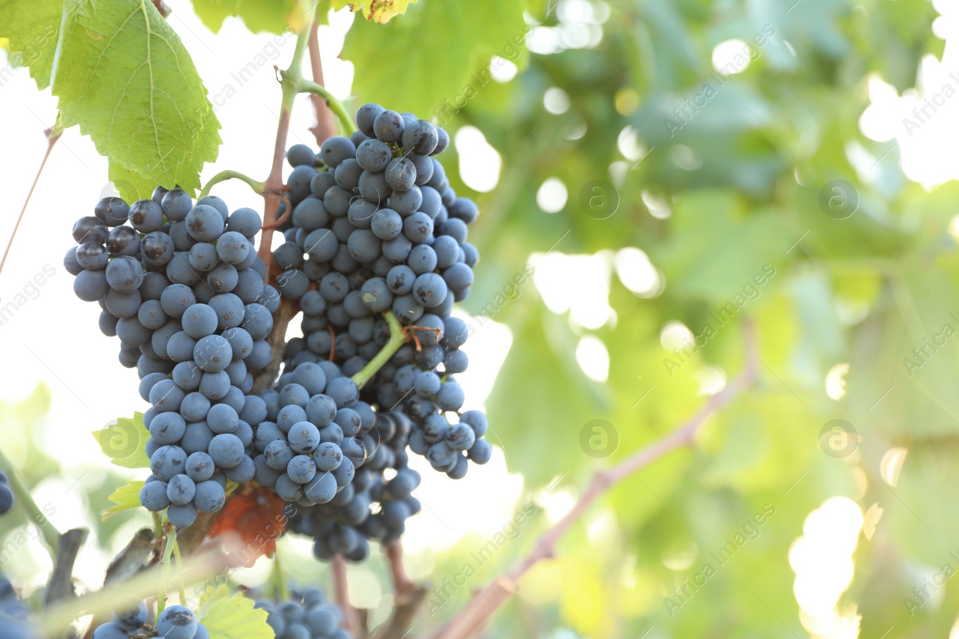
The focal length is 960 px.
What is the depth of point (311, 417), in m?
0.39
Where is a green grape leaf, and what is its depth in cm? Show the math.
Position in the image: (126, 442)
Edge pixels: (110, 424), (148, 468)
Span in the image = √((148 − 110)² + (468 − 424)²) = 58 px
True span ≈ 2.4 cm
Depth = focal length × true span ÷ span in the image = 960 × 2.4 ÷ 58 = 39.7 cm
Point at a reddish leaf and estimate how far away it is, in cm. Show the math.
Position in the image: (252, 523)
Edge pixels: (236, 563), (270, 490)
Span in the image = √((270 − 236)² + (563 − 490)²) = 81 px
True span ≈ 3.5 cm
Depth = focal length × true span ÷ span in the image = 960 × 3.5 ÷ 81 = 41.5 cm
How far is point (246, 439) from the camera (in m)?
0.38
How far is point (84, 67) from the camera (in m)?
0.40
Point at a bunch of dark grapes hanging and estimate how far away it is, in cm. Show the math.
Position in the image: (348, 308)
Edge pixels: (183, 526), (383, 108)
Span in the image = √((383 − 183)² + (526 − 108)²) = 463 px
True span ≈ 19.3 cm
Depth = focal length × true span ÷ span in the image = 960 × 19.3 ÷ 463 = 40.0 cm
